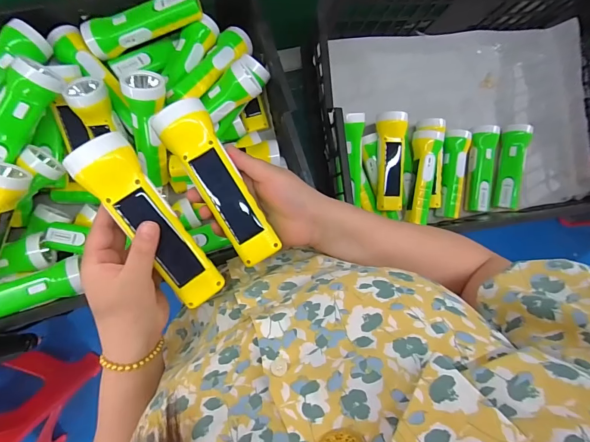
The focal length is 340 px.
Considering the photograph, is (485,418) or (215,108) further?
(215,108)

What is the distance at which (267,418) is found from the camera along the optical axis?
0.705ft

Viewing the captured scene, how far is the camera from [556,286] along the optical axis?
260mm

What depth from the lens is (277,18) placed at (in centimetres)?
65.9

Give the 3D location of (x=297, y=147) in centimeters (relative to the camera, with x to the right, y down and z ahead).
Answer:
(0.4, -11.2, 51.6)

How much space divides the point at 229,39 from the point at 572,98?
30.92 inches

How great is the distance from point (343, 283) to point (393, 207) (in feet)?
1.25

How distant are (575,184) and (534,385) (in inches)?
33.32

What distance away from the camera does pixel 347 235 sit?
35.6 centimetres

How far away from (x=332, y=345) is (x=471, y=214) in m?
0.60

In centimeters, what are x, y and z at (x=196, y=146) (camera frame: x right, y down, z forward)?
(-9.4, -7.1, 32.4)

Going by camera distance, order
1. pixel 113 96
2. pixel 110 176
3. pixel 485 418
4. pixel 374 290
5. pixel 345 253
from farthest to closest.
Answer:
1. pixel 113 96
2. pixel 345 253
3. pixel 110 176
4. pixel 374 290
5. pixel 485 418

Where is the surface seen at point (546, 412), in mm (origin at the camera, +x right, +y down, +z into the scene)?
(127, 97, 173)

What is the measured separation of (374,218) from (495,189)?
53.3 cm

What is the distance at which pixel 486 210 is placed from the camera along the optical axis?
0.70 metres

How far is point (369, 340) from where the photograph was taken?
0.743ft

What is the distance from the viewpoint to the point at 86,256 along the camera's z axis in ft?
0.98

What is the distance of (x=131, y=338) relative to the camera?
0.29m

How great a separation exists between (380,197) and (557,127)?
1.821 feet

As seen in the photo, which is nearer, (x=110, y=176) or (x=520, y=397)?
(x=520, y=397)

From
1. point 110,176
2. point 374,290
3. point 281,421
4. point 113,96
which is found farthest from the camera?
point 113,96

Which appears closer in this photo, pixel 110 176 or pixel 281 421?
pixel 281 421

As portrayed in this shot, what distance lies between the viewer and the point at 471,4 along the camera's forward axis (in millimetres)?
629
